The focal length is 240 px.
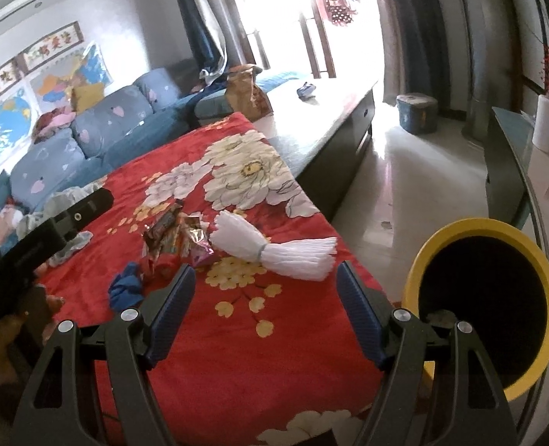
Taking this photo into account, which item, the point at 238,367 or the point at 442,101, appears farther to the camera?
the point at 442,101

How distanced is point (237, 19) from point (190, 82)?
3.290ft

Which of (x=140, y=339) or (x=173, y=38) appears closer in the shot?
(x=140, y=339)

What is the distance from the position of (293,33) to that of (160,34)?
191.2cm

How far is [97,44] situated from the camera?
164.8 cm

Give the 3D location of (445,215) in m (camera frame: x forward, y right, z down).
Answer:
(0.895, 0.792, -0.023)

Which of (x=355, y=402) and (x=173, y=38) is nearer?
(x=355, y=402)

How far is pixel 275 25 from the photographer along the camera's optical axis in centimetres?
192.7

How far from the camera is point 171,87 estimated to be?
7.865ft

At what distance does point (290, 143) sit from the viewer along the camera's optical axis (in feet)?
2.59

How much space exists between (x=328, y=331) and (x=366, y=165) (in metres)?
1.31

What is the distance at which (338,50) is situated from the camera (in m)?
2.00

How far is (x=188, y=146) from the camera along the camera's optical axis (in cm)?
59.5

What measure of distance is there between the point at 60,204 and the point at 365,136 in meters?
1.50

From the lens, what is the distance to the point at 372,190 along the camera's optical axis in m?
1.15

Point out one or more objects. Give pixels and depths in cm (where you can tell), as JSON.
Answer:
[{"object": "glass table", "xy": [526, 165]}, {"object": "crumpled blue glove", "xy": [126, 286], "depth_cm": 24.3}, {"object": "yellow-rimmed bin", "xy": [487, 304]}, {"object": "red flowered blanket", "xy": [248, 350], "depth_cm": 18.5}]

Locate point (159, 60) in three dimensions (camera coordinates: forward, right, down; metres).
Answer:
(2.403, -1.549, -2.208)

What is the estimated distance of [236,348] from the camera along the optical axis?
0.19 meters
